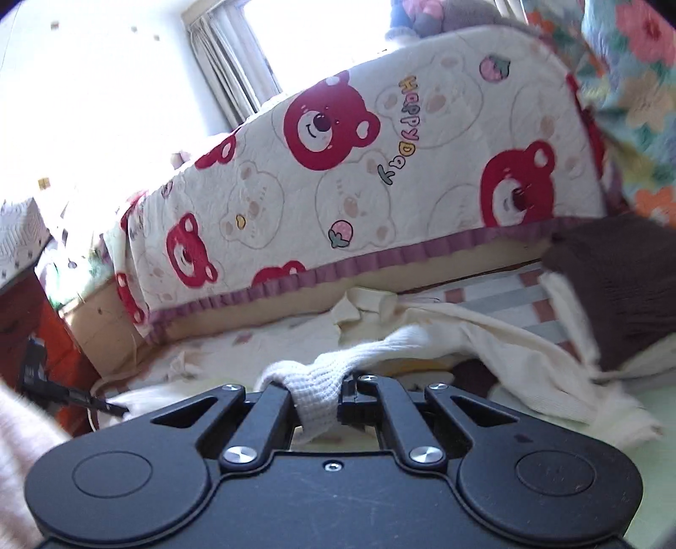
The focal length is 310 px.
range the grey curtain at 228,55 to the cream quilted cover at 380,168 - 2.601 metres.
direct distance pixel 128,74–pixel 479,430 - 2.844 metres.
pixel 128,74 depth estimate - 1.599 metres.
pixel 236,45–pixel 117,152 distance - 1.593 metres.
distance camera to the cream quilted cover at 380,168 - 0.688 metres.
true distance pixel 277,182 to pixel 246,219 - 0.145 metres.
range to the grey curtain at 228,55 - 2.142 metres.
